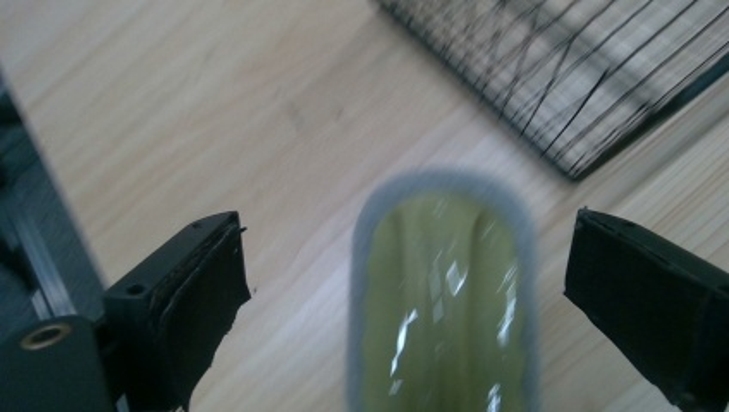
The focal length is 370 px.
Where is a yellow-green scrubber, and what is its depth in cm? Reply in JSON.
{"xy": [444, 292], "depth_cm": 14.0}
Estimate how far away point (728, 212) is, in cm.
15.5
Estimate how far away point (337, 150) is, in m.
0.201
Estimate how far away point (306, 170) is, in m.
0.203
